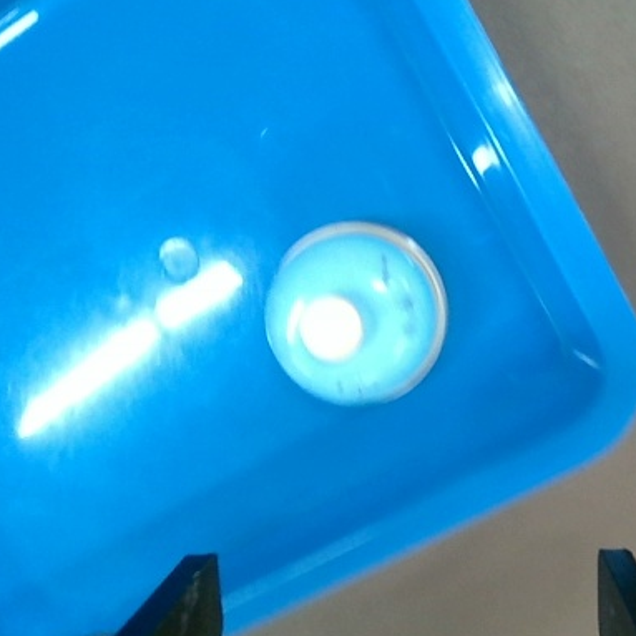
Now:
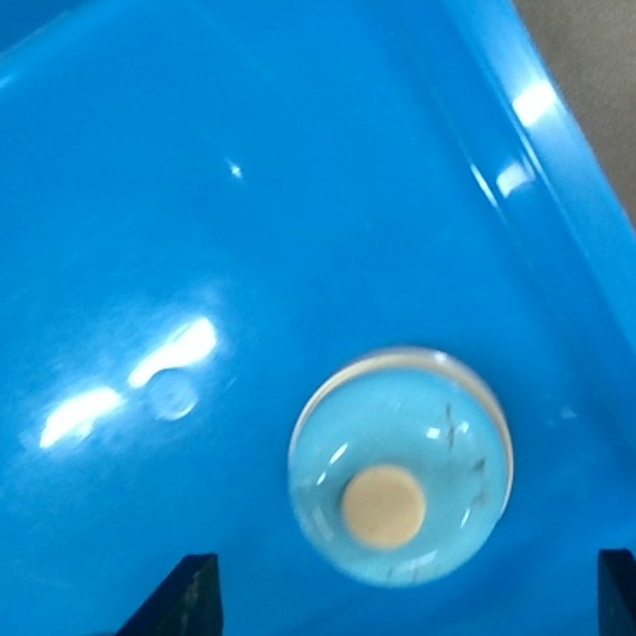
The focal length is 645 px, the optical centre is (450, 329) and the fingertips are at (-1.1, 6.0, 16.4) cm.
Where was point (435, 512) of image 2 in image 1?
[375, 337]
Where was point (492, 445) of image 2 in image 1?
[420, 290]
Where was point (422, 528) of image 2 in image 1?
[364, 348]
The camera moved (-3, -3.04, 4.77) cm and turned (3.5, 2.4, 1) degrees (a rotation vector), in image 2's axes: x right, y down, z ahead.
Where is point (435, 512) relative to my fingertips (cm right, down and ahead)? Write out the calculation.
Match in image 1: (375, 337)
Lens distortion: small
Corrected for the turn = (375, 337) rotated by (-3.5, -2.4, -1) degrees = (348, 378)
Parallax in y = 378 - 512 = -134 px
Pixels from centre = 378 - 329 = 49 px
Depth = (focal length * move down - pixels from centre * move ahead) / parallax = (645 * (-3.04) - 49 * 4.77) / (-134) = (-1960.8 - 233.73) / (-134) = -2194.53 / (-134) = 16.4 cm
Right of the camera = (x - centre x) * depth / focal length = (435 - 450) * 16.4 / 645 = -0.4 cm
Down from the camera = (y - centre y) * depth / focal length = (512 - 329) * 16.4 / 645 = 4.7 cm
From the fingertips = (right, down, depth) - fingertips = (-0.4, 4.7, 16.4) - (-1.1, 6.0, 16.4) = (0.7, -1.3, 0.0) cm
If I closed now, would that point be between the fingertips? maybe
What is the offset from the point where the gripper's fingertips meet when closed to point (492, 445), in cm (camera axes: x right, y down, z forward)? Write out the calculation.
Match in image 1: (420, 290)
Lens distortion: small
Corrected for the turn = (420, 290) rotated by (-3.5, -2.4, -1) degrees = (393, 330)
Parallax in y = 330 - 445 = -115 px
Pixels from centre = 330 - 329 = 1 px
Depth = (focal length * move down - pixels from centre * move ahead) / parallax = (645 * (-3.04) - 1 * 4.77) / (-115) = (-1960.8 - 4.77) / (-115) = -1965.57 / (-115) = 17.1 cm
Right of the camera = (x - centre x) * depth / focal length = (492 - 450) * 17.1 / 645 = 1.1 cm
Down from the camera = (y - centre y) * depth / focal length = (445 - 329) * 17.1 / 645 = 3.1 cm
From the fingertips = (right, down, depth) - fingertips = (1.1, 3.1, 17.1) - (-1.1, 6.0, 16.4) = (2.2, -2.9, 0.7) cm
If I closed now, would that point be between the fingertips? no
